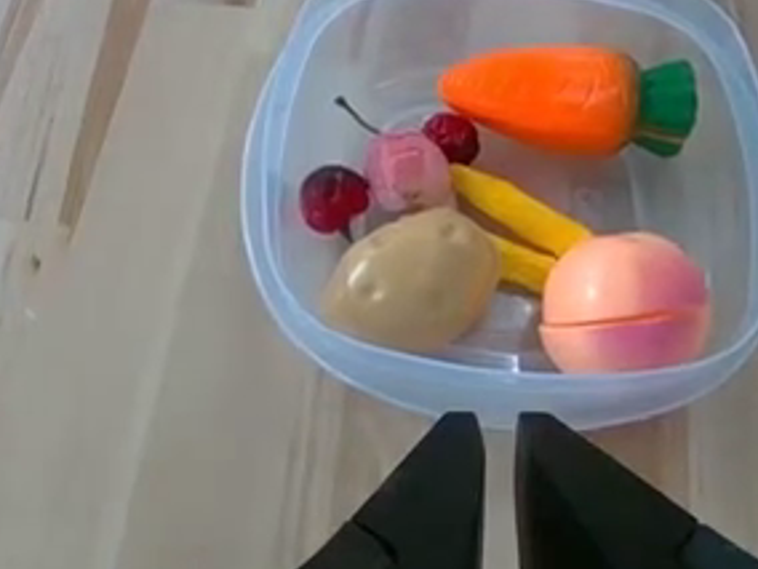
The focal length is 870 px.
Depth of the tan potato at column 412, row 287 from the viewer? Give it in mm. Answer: 271 mm
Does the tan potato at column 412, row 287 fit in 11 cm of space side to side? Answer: Yes
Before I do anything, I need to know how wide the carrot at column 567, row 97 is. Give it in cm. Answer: 3.7 cm
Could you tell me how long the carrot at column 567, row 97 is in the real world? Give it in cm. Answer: 9.1 cm
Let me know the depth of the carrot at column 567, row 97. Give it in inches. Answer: 11.9 in
